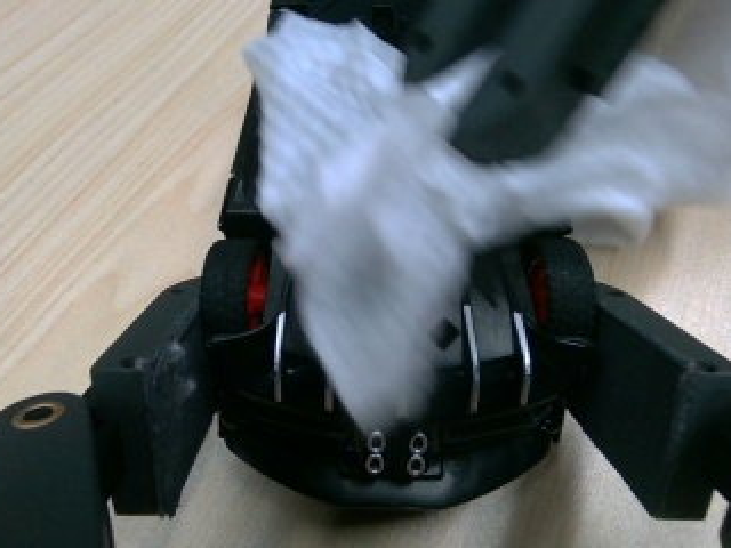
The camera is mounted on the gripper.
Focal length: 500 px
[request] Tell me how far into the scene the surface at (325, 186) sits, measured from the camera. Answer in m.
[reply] 0.070 m
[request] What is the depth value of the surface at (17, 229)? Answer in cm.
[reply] 15.0 cm
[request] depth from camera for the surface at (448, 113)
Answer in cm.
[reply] 7.5 cm
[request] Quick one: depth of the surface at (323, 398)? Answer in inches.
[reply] 2.9 in
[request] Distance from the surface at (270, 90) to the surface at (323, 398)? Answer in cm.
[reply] 5.8 cm
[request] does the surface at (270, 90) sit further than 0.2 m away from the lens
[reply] Nope
